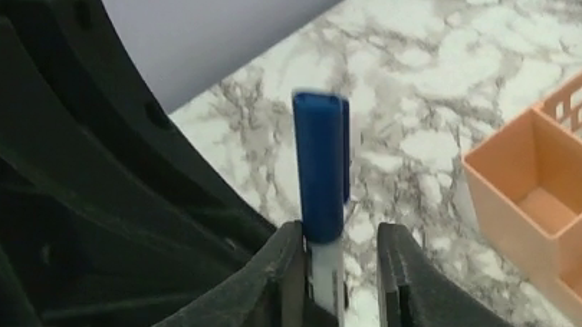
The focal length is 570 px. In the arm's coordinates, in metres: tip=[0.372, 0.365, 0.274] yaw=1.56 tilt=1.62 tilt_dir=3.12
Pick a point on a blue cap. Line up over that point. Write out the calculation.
Blue cap: pixel (319, 114)
Where the gripper would land: (343, 232)
Offset right in the picture ≈ 0.005 m (measured in the arm's xy plane; from this camera angle, the point appears left of the landing spot)
Offset up in the picture ≈ 0.006 m
Picture right, in the arm's axes = (cos(yaw), sin(yaw)) = (cos(1.56), sin(1.56)) = (0.011, 1.000)
Picture up, in the arm's axes = (-sin(yaw), cos(yaw)) = (-1.000, 0.011)
Move = offset right × picture right + offset up × picture up = 0.005 × (0.011, 1.000) + 0.006 × (-1.000, 0.011) = (-0.006, 0.005) m
Target = tip + move = (0.372, 0.365) + (-0.006, 0.005) = (0.366, 0.370) m
Length of the move = √((-0.006)² + 0.005²) = 0.008 m
Lined up already (within 0.02 m)? 0.008 < 0.02, so yes
